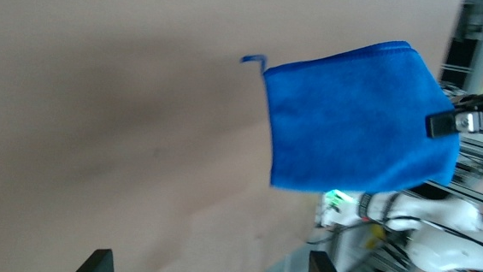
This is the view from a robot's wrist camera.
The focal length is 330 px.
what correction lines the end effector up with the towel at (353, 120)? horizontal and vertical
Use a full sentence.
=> Getting the TCP in line with the towel at (353, 120) takes 6 inches right and 3 inches up.
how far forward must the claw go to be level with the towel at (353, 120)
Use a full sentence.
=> Along the gripper's pointing direction, the towel at (353, 120) lies ahead of the fingertips by 10 inches.
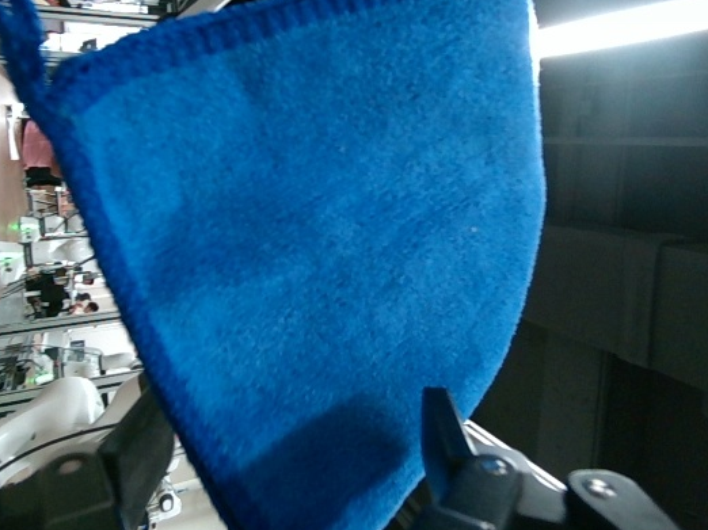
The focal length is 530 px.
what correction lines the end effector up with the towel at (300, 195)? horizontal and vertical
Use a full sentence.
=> Getting the TCP in line with the towel at (300, 195) takes 0 inches right and 3 inches up.
